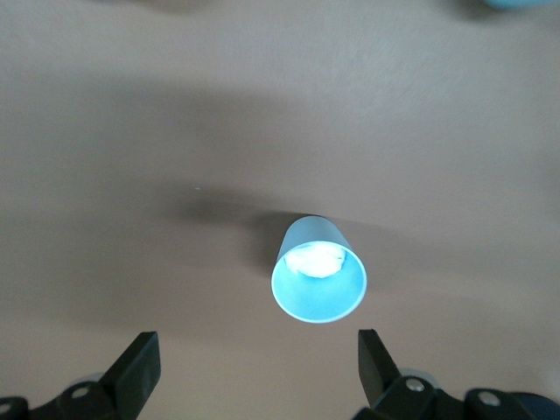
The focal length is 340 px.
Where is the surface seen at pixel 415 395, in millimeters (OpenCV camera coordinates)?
(39, 54, 99)

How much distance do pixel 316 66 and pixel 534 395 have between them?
0.462 m

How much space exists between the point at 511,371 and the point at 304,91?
0.402 meters

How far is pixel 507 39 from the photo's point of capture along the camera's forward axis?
0.272 metres

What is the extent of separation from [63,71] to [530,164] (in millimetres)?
426

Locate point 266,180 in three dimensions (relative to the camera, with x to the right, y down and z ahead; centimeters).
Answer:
(-1.5, -2.9, 32.1)

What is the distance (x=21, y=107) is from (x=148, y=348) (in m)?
0.287

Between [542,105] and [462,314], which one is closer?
[542,105]

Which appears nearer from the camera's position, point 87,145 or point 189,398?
point 87,145

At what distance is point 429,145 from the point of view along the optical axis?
30.5cm

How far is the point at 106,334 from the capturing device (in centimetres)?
39.5

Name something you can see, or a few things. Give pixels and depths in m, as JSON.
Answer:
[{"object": "cup", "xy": [320, 279], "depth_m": 0.333}]

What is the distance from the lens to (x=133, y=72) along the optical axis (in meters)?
0.289

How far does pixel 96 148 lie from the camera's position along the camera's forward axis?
12.37 inches

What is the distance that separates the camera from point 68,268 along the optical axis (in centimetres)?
36.3

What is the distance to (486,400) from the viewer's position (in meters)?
0.094

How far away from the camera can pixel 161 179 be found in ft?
1.062

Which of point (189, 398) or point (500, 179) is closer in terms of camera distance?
point (500, 179)
